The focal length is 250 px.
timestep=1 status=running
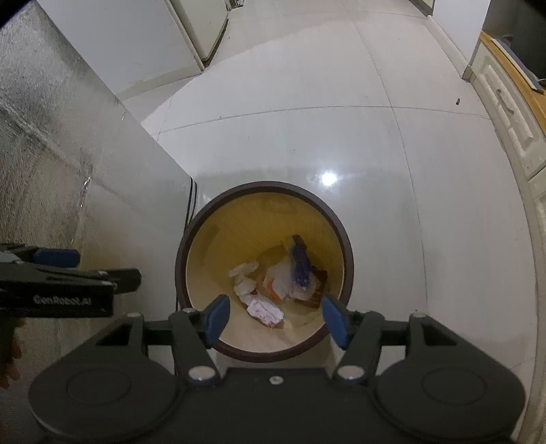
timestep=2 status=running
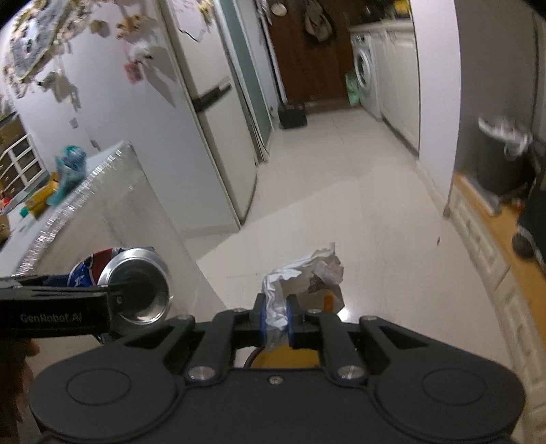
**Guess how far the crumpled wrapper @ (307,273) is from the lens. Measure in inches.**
approximately 5.6 inches

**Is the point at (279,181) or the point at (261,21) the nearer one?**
the point at (279,181)

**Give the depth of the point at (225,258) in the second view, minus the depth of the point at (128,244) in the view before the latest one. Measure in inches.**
31.9 inches

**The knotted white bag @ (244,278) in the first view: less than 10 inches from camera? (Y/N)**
N

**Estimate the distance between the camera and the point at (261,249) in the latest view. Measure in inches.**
approximately 47.4 inches

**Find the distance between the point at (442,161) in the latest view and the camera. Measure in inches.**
approximately 39.2 inches

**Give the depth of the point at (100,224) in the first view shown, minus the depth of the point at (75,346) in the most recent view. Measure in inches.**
2.9 inches

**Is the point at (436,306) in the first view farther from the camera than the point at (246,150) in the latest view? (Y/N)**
N

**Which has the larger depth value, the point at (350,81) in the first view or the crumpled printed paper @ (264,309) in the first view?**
the point at (350,81) in the first view

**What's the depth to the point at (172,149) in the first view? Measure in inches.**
approximately 29.9 inches

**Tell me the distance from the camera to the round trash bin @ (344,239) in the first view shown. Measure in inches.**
approximately 12.6 inches

